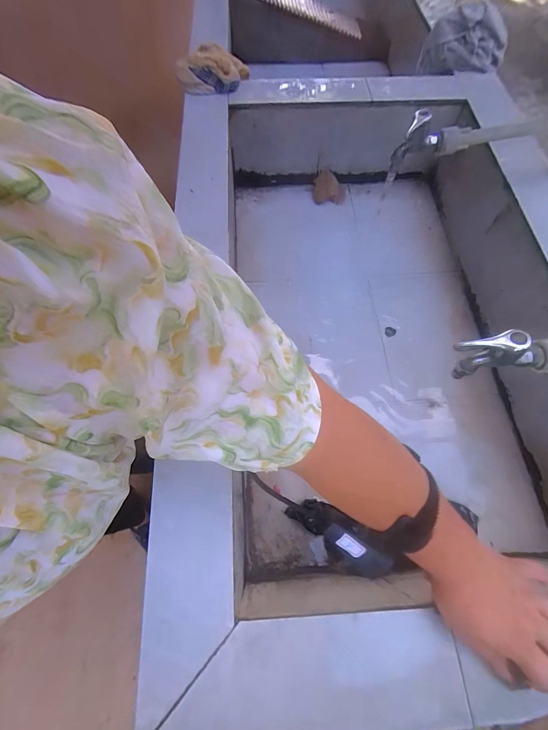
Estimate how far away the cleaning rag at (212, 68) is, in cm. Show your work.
Edge pixels: (176, 69), (248, 69)
Real span ≈ 14.9 cm
Apparent span = 248 - 176 = 72 px
Focal length ≈ 320 px
Distance = focal length × real span / apparent span = 320 × 14.9 / 72 = 66.2 cm
